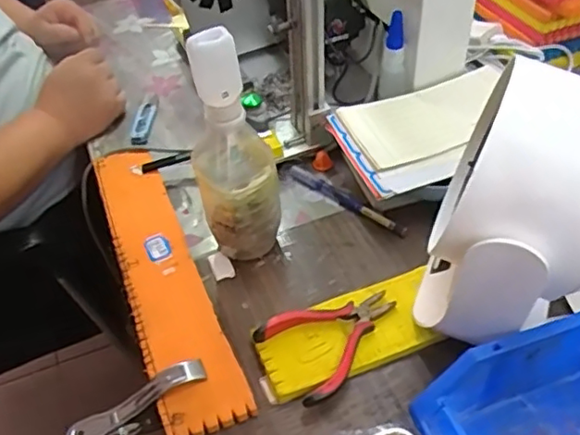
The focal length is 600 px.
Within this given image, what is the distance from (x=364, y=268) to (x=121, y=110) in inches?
15.52

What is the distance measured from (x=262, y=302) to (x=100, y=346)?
92.9 cm

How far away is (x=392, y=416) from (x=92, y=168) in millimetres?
424

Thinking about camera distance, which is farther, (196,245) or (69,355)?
(69,355)

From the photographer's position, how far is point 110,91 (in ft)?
2.435

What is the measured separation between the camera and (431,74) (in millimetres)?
653

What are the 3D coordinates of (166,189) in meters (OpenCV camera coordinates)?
(-0.137, -0.031, 0.663)

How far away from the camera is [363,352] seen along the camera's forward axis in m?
0.478

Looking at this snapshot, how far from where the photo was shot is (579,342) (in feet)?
1.390

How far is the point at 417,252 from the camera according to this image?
54.9 cm

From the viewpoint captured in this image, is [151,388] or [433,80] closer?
[151,388]

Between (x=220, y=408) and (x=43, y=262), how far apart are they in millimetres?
341

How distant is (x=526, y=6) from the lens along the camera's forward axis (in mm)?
688

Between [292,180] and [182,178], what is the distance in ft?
0.423

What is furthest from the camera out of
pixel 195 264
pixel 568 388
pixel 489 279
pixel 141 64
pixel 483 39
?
pixel 141 64

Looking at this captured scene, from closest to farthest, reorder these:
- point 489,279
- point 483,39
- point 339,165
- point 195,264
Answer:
point 489,279, point 195,264, point 339,165, point 483,39

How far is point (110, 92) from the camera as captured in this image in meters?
0.743

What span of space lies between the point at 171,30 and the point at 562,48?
51.4 centimetres

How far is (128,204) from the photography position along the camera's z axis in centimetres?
62.3

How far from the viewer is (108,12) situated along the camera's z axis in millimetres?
1077

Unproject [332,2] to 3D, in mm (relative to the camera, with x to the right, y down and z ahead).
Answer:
(45, -227, 642)

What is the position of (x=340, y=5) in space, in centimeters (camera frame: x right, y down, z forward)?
(5.4, -22.7, 65.1)

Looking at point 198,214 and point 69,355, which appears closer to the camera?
point 198,214
